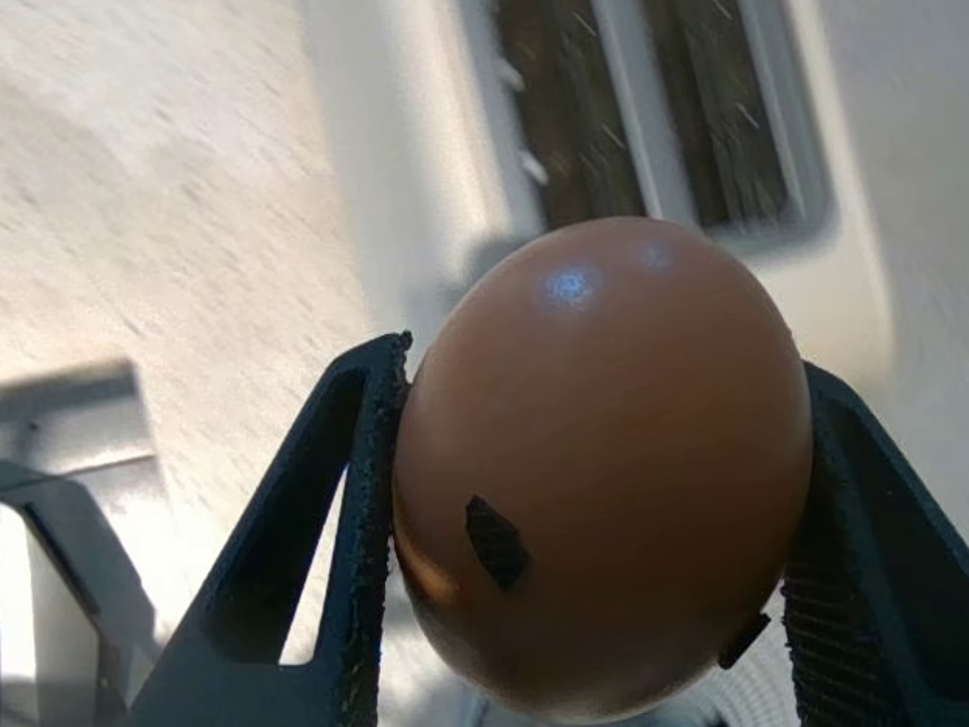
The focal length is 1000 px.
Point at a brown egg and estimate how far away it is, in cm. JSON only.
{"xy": [606, 409], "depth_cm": 8.8}
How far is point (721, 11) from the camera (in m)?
0.274
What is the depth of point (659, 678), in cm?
9.8
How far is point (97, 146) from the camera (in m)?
0.386
